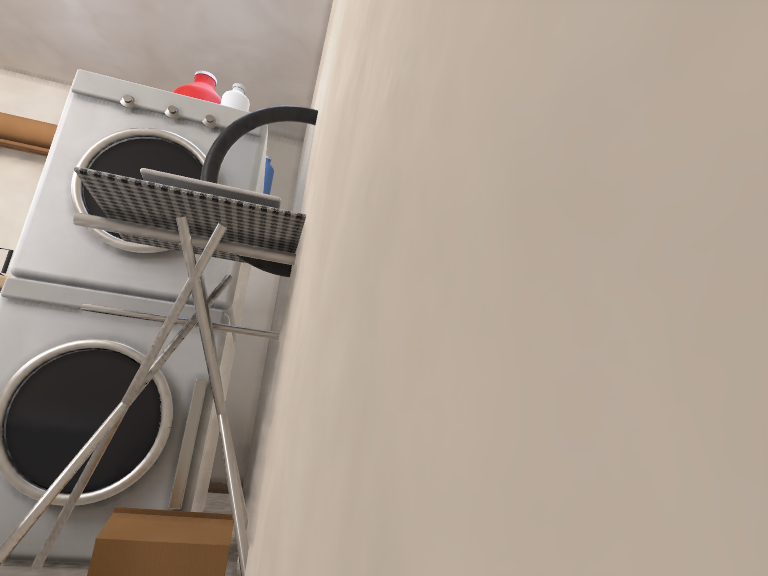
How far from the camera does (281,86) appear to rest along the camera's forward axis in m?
3.246

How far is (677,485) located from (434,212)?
145 millimetres

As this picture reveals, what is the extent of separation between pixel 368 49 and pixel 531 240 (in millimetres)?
492

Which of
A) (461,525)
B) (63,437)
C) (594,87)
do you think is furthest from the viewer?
(63,437)

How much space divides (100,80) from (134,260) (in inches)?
28.37

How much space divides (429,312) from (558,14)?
0.337ft

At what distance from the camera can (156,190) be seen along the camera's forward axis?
3.909 ft

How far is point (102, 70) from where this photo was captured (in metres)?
3.286

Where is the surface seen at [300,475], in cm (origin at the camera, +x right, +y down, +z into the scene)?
(-8.0, 18.0, 46.4)

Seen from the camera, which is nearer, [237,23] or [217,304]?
[217,304]

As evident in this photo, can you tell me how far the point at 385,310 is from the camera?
0.251m

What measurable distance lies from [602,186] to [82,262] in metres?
1.937

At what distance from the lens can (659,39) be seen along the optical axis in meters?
0.087

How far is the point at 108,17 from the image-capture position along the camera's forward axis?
111.15 inches

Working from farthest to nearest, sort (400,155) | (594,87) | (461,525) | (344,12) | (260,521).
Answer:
(344,12) > (260,521) > (400,155) > (461,525) > (594,87)

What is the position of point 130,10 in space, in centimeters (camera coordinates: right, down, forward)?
(-144.2, -157.9, 275.5)

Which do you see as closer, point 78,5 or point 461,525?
point 461,525

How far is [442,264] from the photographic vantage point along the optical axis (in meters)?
0.179

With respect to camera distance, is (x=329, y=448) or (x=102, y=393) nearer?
(x=329, y=448)

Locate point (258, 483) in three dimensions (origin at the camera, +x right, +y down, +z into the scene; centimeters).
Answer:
(-31.8, 49.6, 122.9)

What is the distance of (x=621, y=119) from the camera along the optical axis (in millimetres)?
94

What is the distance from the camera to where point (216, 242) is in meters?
1.226
